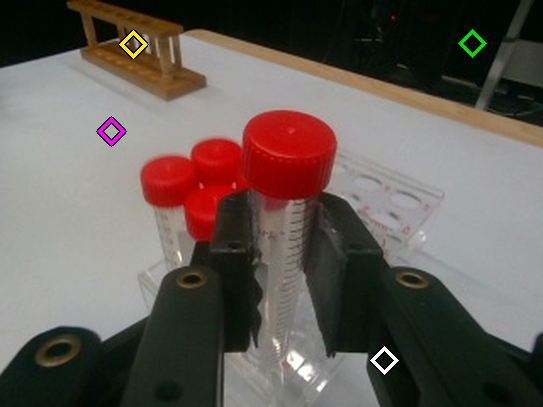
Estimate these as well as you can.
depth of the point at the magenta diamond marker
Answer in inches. From the viewpoint of this photo, the point at the magenta diamond marker is 15.8 in away.
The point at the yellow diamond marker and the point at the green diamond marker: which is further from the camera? Depth comparison of the point at the yellow diamond marker and the point at the green diamond marker: the farther is the point at the green diamond marker.
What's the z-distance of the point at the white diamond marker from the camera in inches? The distance between the lens and the point at the white diamond marker is 2.9 in.
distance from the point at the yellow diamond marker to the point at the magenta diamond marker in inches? In the real scene, the point at the yellow diamond marker and the point at the magenta diamond marker are separated by 9.6 in, point to point.
